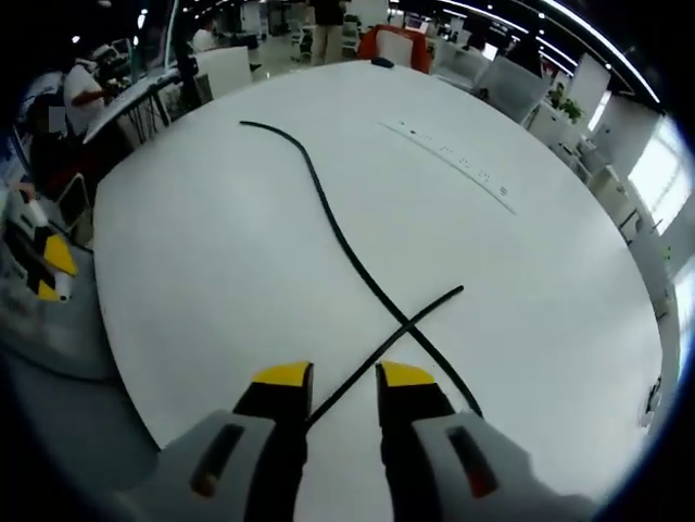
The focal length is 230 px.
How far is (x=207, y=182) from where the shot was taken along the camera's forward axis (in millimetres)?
286

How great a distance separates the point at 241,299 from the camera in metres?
0.211

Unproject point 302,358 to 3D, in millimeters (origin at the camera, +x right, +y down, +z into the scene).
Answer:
(-40, 84, 190)

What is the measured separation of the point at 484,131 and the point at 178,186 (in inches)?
26.99

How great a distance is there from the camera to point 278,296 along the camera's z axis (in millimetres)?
216

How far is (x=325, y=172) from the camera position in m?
0.301

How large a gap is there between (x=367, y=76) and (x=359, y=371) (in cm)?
78.7

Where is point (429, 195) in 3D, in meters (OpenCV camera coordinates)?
(0.114, -0.095, 0.296)

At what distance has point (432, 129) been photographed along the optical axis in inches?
15.58

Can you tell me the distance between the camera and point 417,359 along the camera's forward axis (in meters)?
0.195

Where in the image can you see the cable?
(330, 219)

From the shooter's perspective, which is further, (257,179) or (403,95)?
(403,95)

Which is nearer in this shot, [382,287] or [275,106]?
[382,287]

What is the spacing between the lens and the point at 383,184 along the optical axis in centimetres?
29.8

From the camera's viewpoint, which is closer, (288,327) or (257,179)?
(288,327)

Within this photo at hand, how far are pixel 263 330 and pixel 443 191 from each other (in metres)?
0.293

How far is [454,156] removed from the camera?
35.5 cm

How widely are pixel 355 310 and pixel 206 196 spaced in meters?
0.257
